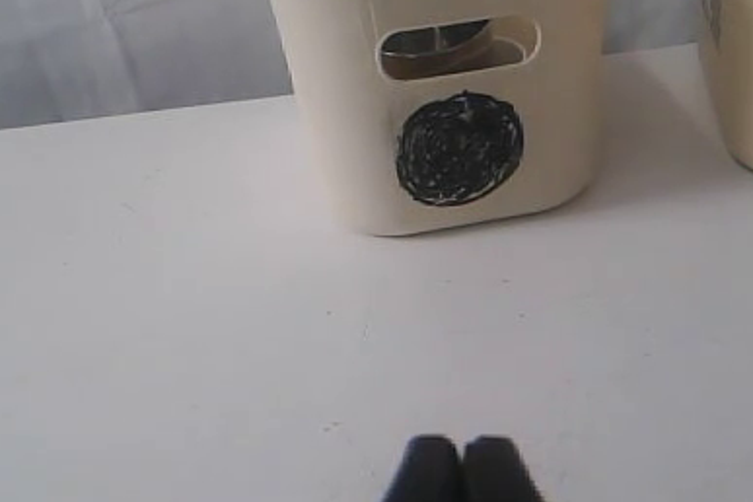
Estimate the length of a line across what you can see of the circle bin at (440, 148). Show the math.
Physical size: about 15.8 cm
Edge pixels: (290, 69), (602, 26)
Apparent size = sqrt((602 - 290)^2 + (69 - 26)^2) = 315 px
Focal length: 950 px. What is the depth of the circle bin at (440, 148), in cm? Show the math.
Distance = focal length * physical size / apparent size = 950 * 15.8 / 315 = 47.7 cm
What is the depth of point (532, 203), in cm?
52.4
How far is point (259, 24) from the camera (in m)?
0.757
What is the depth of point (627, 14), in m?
0.774
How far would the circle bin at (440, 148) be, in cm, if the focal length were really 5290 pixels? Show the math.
Distance = focal length * physical size / apparent size = 5290 * 15.8 / 315 = 265.3 cm
